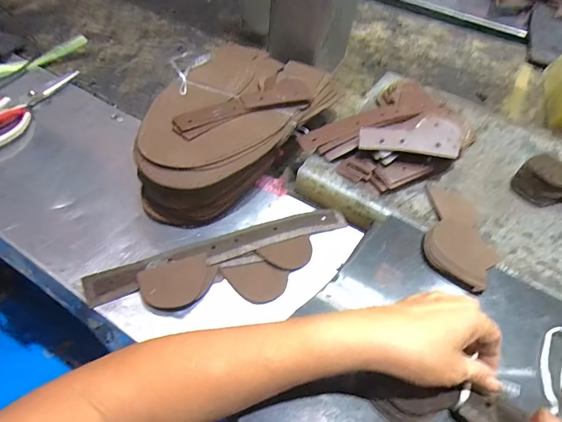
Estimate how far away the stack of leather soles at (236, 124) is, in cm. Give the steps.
Edge pixels: (298, 61), (146, 214)
True span ≈ 29.1 cm
Apparent span = √((298 − 146)² + (214 − 61)²) = 216 px
Focal length ≈ 360 px
Depth = focal length × true span / apparent span = 360 × 29.1 / 216 = 48.5 cm
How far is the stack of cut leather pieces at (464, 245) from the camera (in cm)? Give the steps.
Edge pixels: (426, 185), (482, 291)
True span ≈ 13.1 cm
Apparent span = √((482 − 426)² + (291 − 185)²) = 120 px
Depth = focal length × true span / apparent span = 360 × 13.1 / 120 = 39.3 cm
